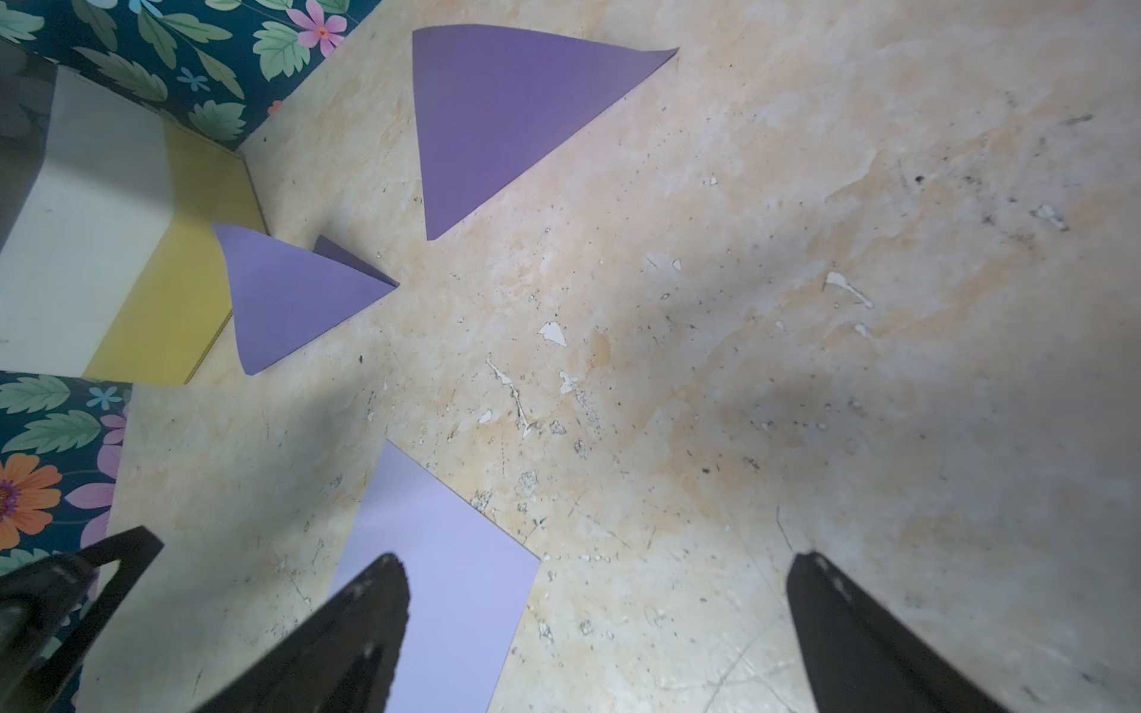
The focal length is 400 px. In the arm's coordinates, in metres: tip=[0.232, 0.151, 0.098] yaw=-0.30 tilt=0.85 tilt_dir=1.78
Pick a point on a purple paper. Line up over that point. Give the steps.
Purple paper: at (508, 87)
Going straight down, the gripper lands at: (695, 522)
Gap right in the picture ≈ -0.073 m
Gap up in the picture ≈ 0.205 m
Picture right, in the arm's axes = (cos(yaw), sin(yaw)) = (cos(-0.30), sin(-0.30)) = (0.955, -0.296)
Picture up, in the arm's axes = (-sin(yaw), cos(yaw)) = (0.296, 0.955)
Move = gap right * picture right + gap up * picture up = -0.073 * (0.955, -0.296) + 0.205 * (0.296, 0.955) = (-0.009, 0.217) m
Target = tip + move = (0.232, 0.151) + (-0.009, 0.217) = (0.223, 0.368) m
Length of the move = sqrt((-0.009)^2 + 0.217^2) = 0.217 m
Lined up before moving (within 0.02 m)? 0.217 >= 0.02, so no
